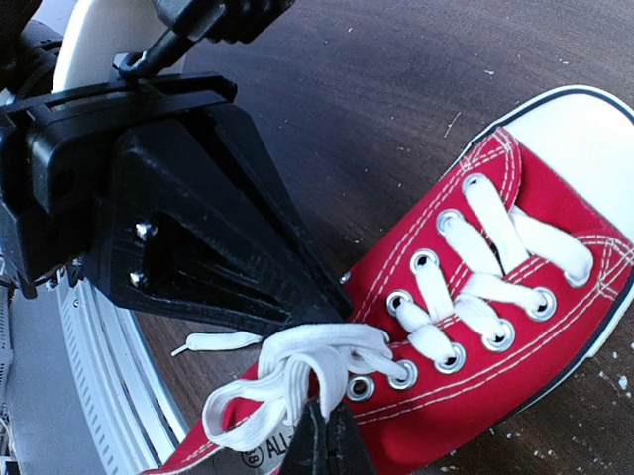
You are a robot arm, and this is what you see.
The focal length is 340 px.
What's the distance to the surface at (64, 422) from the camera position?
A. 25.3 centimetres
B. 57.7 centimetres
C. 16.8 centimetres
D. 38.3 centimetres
A
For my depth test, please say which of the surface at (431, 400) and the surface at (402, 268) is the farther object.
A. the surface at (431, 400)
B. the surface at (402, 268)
B
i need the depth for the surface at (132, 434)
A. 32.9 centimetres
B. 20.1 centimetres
B
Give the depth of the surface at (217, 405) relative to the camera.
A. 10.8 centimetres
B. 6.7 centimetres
A
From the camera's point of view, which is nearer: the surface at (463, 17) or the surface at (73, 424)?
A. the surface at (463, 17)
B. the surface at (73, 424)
A
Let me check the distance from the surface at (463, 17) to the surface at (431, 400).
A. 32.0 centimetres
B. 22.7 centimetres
B
